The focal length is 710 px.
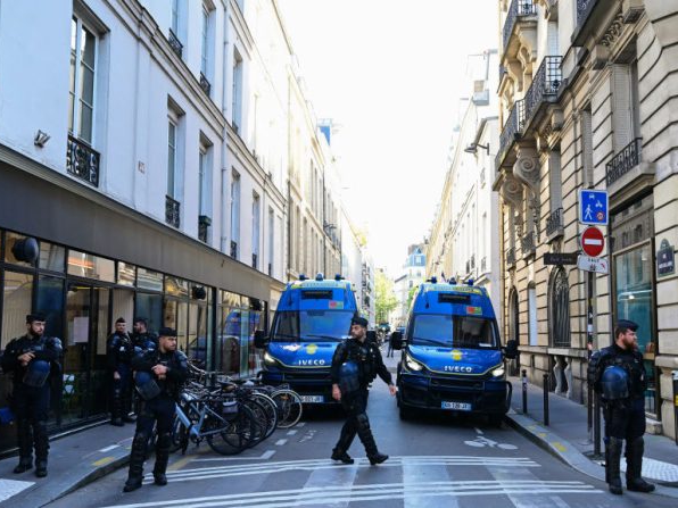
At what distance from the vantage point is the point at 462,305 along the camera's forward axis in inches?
546

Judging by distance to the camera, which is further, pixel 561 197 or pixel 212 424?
pixel 561 197

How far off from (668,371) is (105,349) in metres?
9.53

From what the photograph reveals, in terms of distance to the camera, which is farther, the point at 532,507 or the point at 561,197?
the point at 561,197

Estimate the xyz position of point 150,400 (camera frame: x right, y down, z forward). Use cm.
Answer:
(-201, 157, 771)

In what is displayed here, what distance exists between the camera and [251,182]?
25942 millimetres

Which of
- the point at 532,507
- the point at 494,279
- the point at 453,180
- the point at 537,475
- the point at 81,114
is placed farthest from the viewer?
the point at 453,180

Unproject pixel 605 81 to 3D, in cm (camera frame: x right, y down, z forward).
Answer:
(544, -353, 1406)

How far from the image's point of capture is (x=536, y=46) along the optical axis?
2165 centimetres

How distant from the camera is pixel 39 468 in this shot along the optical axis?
800 cm

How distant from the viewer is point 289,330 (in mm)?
14516

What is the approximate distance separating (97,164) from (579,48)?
36.6ft

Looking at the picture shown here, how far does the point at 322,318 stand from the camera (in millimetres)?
14629

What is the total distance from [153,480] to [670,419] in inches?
297

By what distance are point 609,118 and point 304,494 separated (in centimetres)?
1012

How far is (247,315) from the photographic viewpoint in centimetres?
2591

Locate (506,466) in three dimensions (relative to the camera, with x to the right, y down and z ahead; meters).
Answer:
(2.14, 2.72, 8.90)

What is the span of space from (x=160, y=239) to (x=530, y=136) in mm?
11955

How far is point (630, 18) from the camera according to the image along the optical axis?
11.9 meters

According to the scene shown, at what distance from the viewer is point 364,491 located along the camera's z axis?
729cm

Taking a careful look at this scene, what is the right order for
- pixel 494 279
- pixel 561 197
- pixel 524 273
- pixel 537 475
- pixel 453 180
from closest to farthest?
pixel 537 475
pixel 561 197
pixel 524 273
pixel 494 279
pixel 453 180

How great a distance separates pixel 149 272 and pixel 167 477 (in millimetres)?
7356
